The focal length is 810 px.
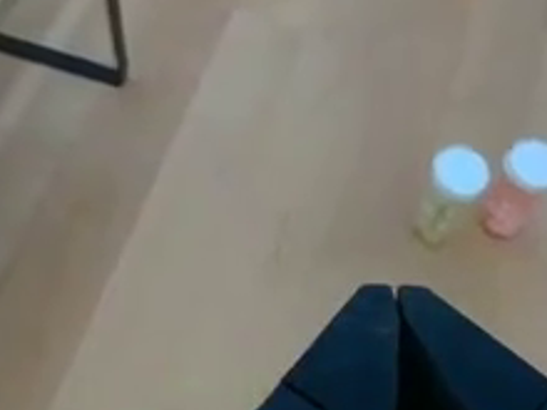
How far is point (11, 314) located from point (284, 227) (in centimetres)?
13.9

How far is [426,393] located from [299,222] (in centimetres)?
34.0

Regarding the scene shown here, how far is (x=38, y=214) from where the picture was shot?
41.2cm

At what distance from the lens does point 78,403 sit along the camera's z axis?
0.366m

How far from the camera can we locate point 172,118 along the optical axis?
0.450 m

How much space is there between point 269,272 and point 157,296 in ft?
0.185

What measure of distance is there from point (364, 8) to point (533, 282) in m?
0.201

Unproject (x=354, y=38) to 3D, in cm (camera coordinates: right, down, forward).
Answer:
(5.0, -10.2, 48.9)

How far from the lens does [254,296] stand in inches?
15.75

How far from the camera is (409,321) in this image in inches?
3.61

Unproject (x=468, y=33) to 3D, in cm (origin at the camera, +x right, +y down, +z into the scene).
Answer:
(12.4, -10.8, 50.0)

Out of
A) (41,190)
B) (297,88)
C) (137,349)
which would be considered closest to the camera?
(137,349)

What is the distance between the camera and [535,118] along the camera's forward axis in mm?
472

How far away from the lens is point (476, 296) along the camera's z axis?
410mm

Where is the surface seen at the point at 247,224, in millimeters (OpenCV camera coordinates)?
(-13, 10, 420)

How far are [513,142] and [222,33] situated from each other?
0.184m

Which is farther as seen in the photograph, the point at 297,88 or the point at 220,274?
the point at 297,88

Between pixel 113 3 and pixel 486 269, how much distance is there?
23.4 cm

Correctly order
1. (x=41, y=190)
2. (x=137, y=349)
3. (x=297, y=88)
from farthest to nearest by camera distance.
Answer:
(x=297, y=88) > (x=41, y=190) > (x=137, y=349)

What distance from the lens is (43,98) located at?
44.8 centimetres

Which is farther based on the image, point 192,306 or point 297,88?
point 297,88

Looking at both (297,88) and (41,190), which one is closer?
(41,190)

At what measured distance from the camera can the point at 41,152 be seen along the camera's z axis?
431mm
